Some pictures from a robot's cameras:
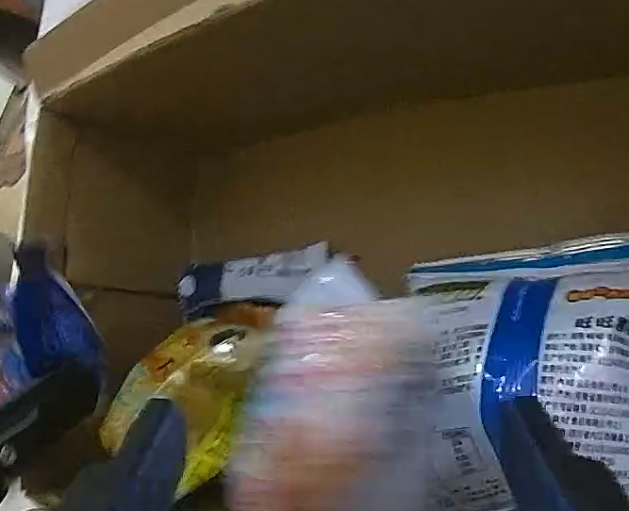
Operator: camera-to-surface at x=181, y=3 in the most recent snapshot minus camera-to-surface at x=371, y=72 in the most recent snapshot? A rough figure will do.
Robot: From the viewpoint, the surface at x=181, y=3 in the most recent snapshot is farther than the surface at x=371, y=72 in the most recent snapshot by approximately 114 mm.
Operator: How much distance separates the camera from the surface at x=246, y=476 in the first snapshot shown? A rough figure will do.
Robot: The surface at x=246, y=476 in the first snapshot shown has a depth from the camera of 141 mm.
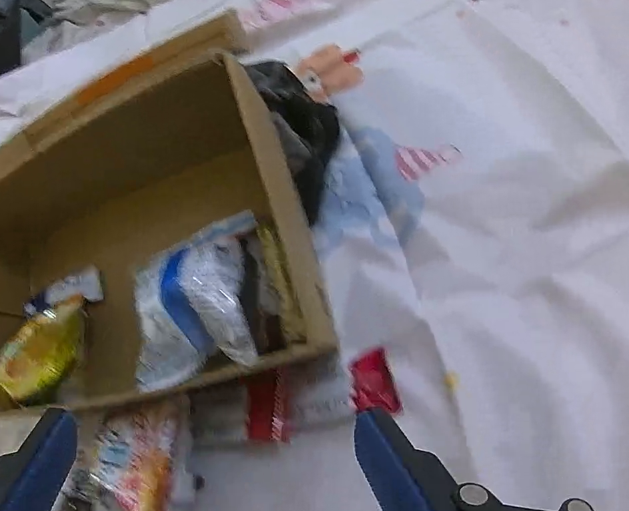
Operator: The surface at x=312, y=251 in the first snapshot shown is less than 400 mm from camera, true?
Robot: yes
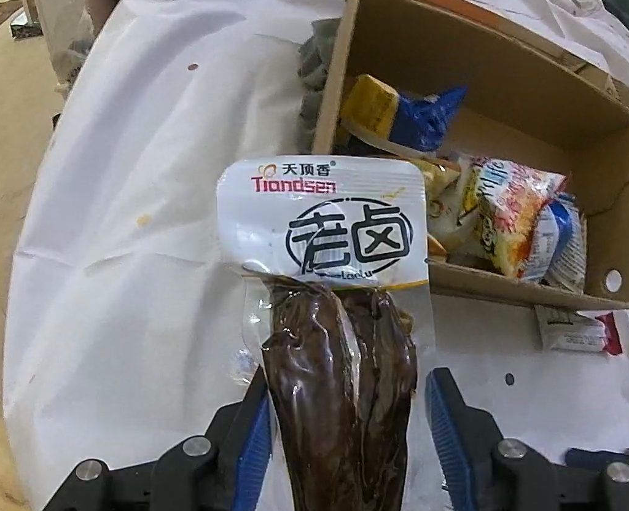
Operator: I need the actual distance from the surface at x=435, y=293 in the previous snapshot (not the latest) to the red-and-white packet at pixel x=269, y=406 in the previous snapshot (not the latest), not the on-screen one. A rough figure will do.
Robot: The distance separating the surface at x=435, y=293 in the previous snapshot (not the latest) and the red-and-white packet at pixel x=269, y=406 in the previous snapshot (not the latest) is roughly 125 mm.
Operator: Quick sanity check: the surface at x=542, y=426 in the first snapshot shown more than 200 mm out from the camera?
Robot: no
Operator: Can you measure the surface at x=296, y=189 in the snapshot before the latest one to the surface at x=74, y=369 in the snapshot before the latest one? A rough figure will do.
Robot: The surface at x=296, y=189 in the snapshot before the latest one and the surface at x=74, y=369 in the snapshot before the latest one sit about 223 mm from each other.
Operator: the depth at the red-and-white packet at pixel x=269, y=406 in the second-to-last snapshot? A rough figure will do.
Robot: The depth of the red-and-white packet at pixel x=269, y=406 in the second-to-last snapshot is 219 mm.
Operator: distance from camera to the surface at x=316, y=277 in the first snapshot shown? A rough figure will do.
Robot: Looking through the camera, the surface at x=316, y=277 in the first snapshot shown is about 195 mm away.
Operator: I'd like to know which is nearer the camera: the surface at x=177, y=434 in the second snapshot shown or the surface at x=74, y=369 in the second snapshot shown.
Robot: The nearer to the camera, of the surface at x=177, y=434 in the second snapshot shown and the surface at x=74, y=369 in the second snapshot shown, is the surface at x=177, y=434 in the second snapshot shown.
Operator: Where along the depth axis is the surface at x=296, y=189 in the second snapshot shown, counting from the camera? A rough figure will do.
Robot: The surface at x=296, y=189 in the second snapshot shown lies at roughly 299 mm from the camera.
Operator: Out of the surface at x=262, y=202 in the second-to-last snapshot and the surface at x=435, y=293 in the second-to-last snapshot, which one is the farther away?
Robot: Of the surface at x=262, y=202 in the second-to-last snapshot and the surface at x=435, y=293 in the second-to-last snapshot, the more remote from the camera is the surface at x=262, y=202 in the second-to-last snapshot.
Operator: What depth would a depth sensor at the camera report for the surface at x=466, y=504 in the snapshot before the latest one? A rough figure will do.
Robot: The camera sees the surface at x=466, y=504 in the snapshot before the latest one at a depth of 70 mm.
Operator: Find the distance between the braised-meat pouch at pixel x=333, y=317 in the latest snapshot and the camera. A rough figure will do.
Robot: Measured from the camera, the braised-meat pouch at pixel x=333, y=317 in the latest snapshot is 106 mm away.
